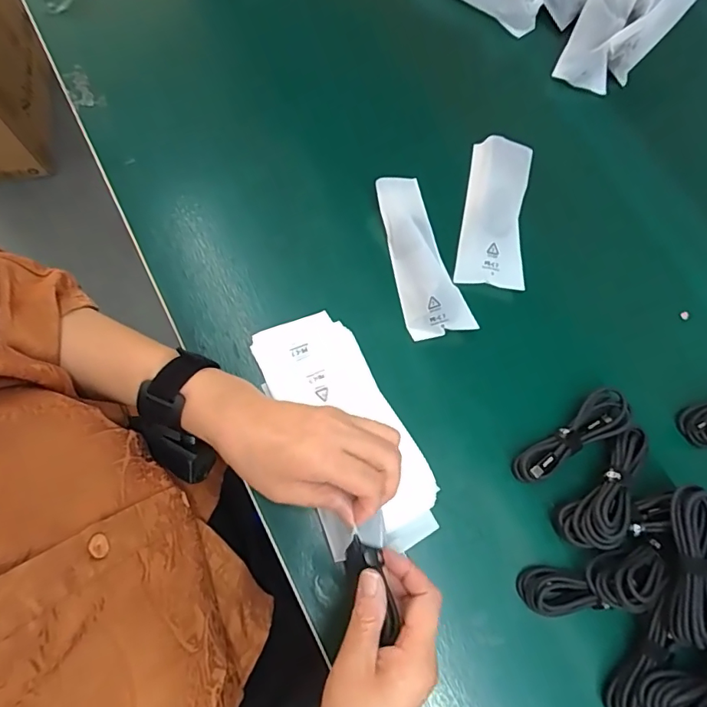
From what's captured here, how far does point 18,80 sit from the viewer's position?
1259 millimetres

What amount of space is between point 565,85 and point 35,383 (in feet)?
1.91

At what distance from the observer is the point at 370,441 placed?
0.32m

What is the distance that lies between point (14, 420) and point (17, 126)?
1.39 m

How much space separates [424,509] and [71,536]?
25.9cm

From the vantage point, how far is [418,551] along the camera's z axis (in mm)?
391

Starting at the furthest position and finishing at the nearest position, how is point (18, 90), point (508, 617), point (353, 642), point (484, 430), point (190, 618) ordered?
1. point (18, 90)
2. point (484, 430)
3. point (508, 617)
4. point (353, 642)
5. point (190, 618)

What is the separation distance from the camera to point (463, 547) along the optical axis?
0.40 m

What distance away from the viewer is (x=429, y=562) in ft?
1.28

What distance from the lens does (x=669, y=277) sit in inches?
20.49

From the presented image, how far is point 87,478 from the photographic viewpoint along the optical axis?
261 millimetres

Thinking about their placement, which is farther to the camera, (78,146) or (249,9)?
(78,146)

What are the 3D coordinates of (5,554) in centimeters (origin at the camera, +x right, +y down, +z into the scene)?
(-15.0, 8.7, 21.0)

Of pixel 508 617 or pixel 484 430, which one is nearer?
pixel 508 617

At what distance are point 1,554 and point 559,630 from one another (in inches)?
14.98

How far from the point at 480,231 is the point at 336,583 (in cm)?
33.7

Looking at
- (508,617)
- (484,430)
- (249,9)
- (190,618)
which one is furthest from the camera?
(249,9)

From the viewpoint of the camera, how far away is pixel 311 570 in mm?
383

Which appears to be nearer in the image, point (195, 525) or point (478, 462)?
point (195, 525)

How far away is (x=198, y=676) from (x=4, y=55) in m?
1.57

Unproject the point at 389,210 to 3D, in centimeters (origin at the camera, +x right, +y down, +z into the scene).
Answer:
(3.4, -13.4, 45.5)

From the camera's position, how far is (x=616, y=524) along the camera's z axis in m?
0.37

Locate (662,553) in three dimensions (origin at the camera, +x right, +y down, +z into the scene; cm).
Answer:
(24.2, 15.7, 38.2)
